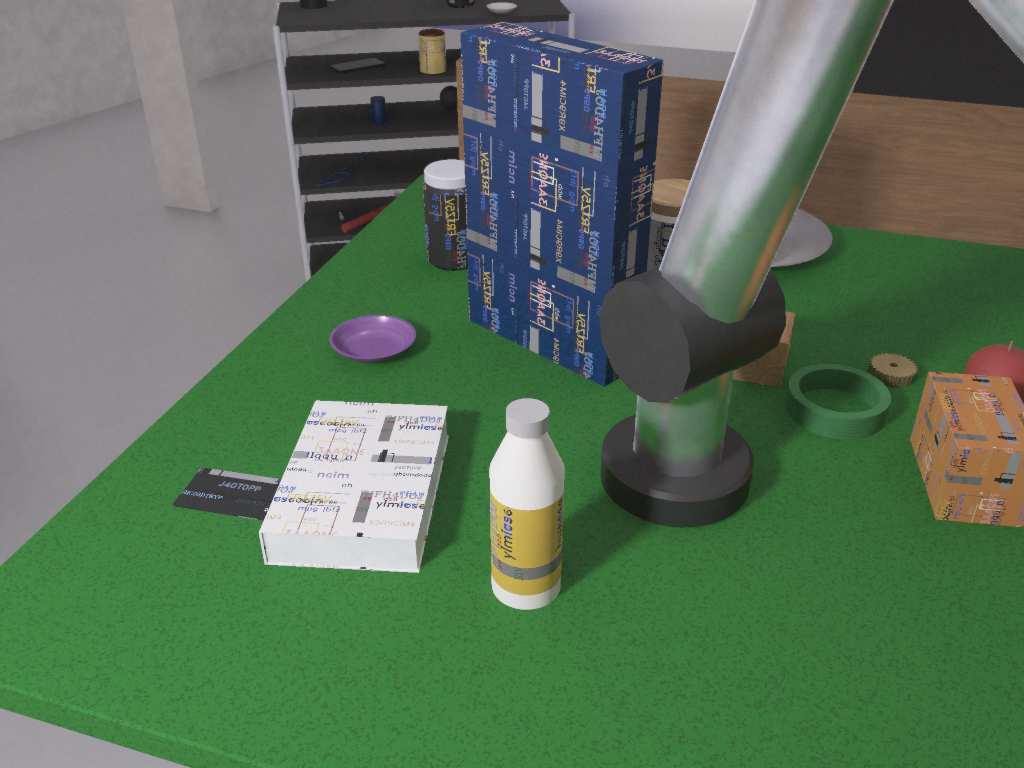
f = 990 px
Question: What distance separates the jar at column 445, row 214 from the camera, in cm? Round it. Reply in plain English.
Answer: The jar at column 445, row 214 sits about 117cm away.

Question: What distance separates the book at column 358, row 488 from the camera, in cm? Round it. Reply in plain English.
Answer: The book at column 358, row 488 sits about 82cm away.

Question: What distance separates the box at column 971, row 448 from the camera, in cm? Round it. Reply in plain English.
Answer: The box at column 971, row 448 sits about 79cm away.

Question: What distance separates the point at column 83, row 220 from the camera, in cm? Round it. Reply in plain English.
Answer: The point at column 83, row 220 sits about 348cm away.

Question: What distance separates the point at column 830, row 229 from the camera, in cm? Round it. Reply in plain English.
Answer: The point at column 830, row 229 sits about 132cm away.

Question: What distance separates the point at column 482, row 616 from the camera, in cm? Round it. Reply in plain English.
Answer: The point at column 482, row 616 sits about 74cm away.

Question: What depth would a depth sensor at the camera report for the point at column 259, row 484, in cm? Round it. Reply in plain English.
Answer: It's roughly 87cm from the lens.

